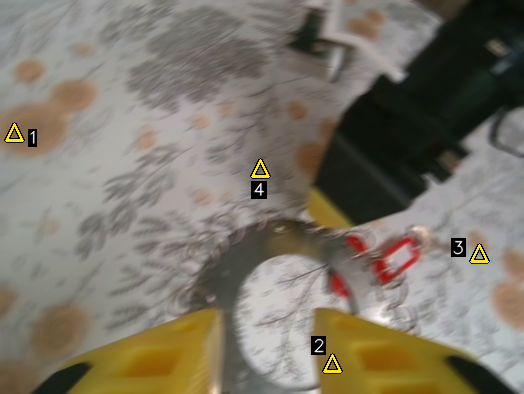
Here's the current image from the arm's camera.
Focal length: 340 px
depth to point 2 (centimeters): 7
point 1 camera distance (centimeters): 24
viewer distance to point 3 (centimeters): 30
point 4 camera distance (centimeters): 28
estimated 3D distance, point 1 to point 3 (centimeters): 38
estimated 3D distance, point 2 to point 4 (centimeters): 22
